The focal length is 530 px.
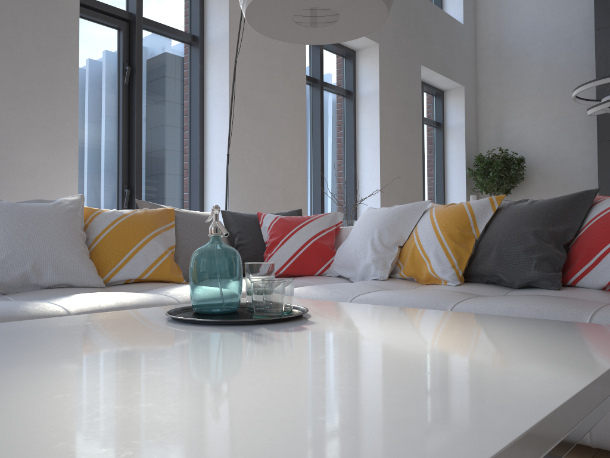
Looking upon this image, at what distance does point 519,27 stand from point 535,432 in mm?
8617

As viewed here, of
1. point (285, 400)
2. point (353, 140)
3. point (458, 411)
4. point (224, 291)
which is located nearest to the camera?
point (458, 411)

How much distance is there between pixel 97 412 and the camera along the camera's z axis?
1.70 ft

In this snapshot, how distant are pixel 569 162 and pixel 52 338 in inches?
305

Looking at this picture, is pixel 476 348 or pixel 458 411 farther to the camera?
pixel 476 348

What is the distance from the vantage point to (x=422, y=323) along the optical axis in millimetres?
1099

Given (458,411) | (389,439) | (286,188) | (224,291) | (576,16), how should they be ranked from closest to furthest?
(389,439) → (458,411) → (224,291) → (286,188) → (576,16)

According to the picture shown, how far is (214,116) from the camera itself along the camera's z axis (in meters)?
4.65

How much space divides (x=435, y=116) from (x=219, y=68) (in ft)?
15.0

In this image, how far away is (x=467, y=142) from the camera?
802cm

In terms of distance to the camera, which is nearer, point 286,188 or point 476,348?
point 476,348

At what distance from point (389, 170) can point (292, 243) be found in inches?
144

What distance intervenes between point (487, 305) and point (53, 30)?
10.5ft

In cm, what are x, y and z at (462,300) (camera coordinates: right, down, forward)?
(54, 24, 180)

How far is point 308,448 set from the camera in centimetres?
42

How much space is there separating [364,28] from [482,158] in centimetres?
611

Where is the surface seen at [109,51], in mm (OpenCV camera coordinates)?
(-1558, -1415, 4219)

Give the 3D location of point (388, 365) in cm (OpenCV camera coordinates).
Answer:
(11, 18, 71)

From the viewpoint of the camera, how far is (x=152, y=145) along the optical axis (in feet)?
14.7

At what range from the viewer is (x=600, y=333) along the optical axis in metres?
0.96

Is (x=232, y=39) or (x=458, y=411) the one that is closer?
(x=458, y=411)

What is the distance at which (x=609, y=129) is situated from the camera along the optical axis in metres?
6.79

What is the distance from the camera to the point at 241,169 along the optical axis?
4.61 metres
